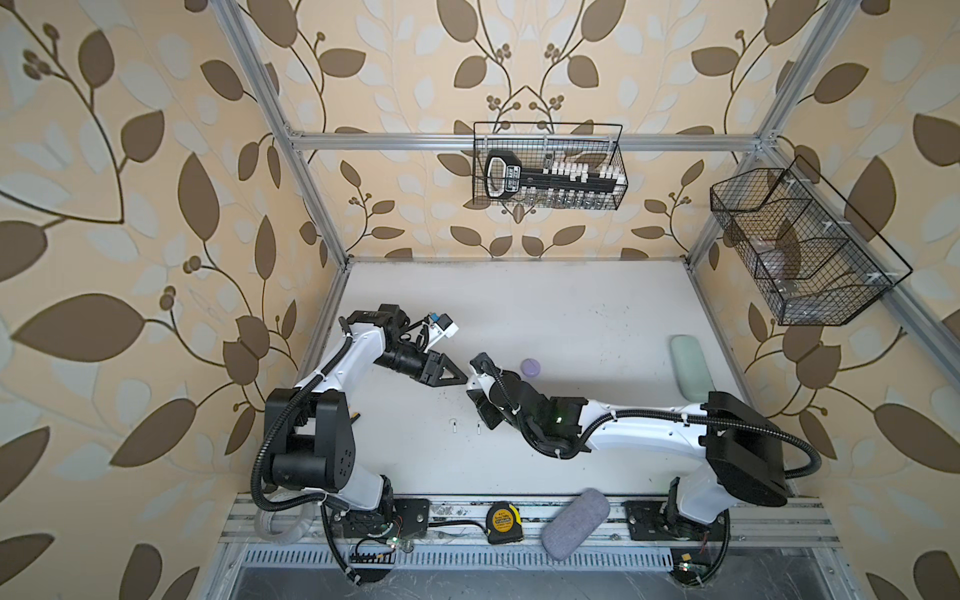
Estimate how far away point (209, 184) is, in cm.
71.2
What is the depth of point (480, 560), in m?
0.71
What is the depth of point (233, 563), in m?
0.71
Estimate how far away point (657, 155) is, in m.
0.98
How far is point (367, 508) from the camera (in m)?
0.62
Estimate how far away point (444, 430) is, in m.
0.88
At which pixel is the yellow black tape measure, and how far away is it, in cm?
(503, 519), 72.7 cm
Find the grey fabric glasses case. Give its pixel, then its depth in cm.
(583, 516), 72.4 cm
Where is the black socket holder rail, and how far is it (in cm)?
(505, 175), 84.5 cm
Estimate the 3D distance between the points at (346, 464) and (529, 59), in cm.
84.9
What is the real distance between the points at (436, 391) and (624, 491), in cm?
48.6
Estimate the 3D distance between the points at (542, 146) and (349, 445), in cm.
78.8
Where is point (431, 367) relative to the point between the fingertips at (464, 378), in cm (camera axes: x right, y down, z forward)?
-5.8, -3.6, -6.9
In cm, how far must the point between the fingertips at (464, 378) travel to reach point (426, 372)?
10.5
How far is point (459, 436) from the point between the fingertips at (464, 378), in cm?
18.7
